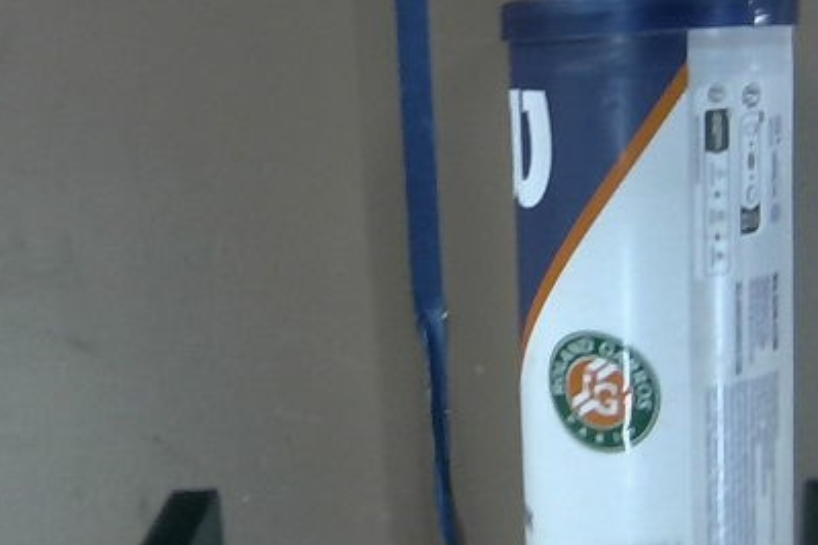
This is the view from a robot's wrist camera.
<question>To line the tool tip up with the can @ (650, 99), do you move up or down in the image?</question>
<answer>Up.</answer>
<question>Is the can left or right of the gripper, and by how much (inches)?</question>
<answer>Right 1.5 in.</answer>
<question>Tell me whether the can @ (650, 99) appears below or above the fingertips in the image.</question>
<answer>Above.</answer>
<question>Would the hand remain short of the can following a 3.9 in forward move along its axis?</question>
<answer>No.</answer>
